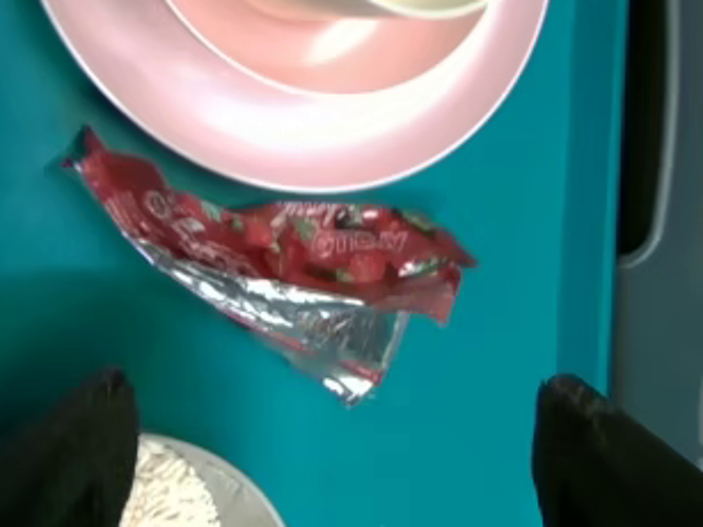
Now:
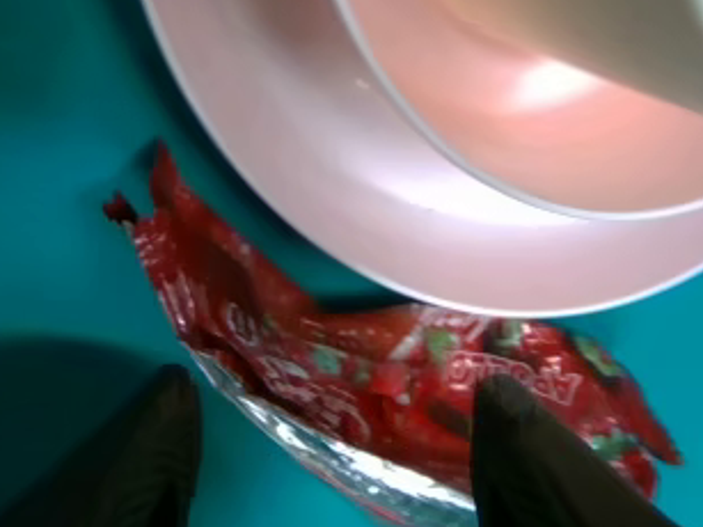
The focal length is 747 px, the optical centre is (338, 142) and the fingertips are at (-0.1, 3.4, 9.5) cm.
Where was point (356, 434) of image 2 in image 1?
[250, 274]
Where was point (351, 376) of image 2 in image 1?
[231, 227]
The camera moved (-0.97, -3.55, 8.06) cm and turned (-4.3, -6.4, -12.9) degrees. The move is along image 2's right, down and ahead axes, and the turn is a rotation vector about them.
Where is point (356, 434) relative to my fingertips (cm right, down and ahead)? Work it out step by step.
In image 1: (250, 274)
Lens distortion: small
Without the rotation = (250, 274) rotated by (4.3, 6.4, 12.9) degrees = (313, 203)
Parallax in y = 203 - 434 = -231 px
Pixels from centre = 203 - 142 = 61 px
Depth = (focal length * move down - pixels from centre * move ahead) / parallax = (747 * (-3.55) - 61 * 8.06) / (-231) = (-2651.85 - 491.66) / (-231) = -3143.51 / (-231) = 13.6 cm
Right of the camera = (x - centre x) * depth / focal length = (356 - 338) * 13.6 / 747 = 0.3 cm
Down from the camera = (y - centre y) * depth / focal length = (434 - 142) * 13.6 / 747 = 5.3 cm
From the fingertips = (right, down, depth) - fingertips = (0.3, 5.3, 13.6) - (-0.1, 3.4, 9.5) = (0.4, 1.9, 4.1) cm
Between the fingers? no
